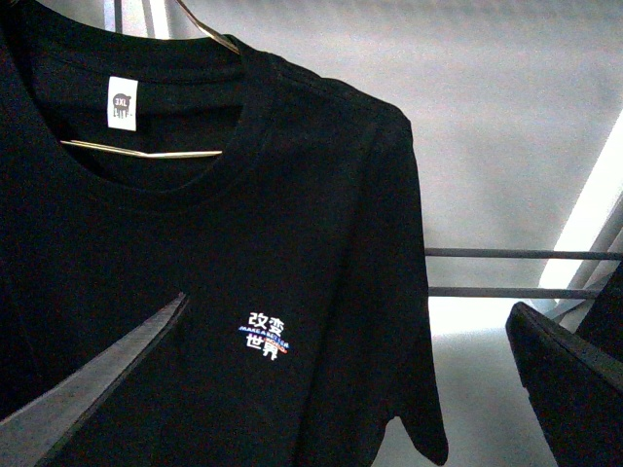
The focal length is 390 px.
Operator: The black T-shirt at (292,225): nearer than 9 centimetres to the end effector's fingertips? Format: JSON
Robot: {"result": false}
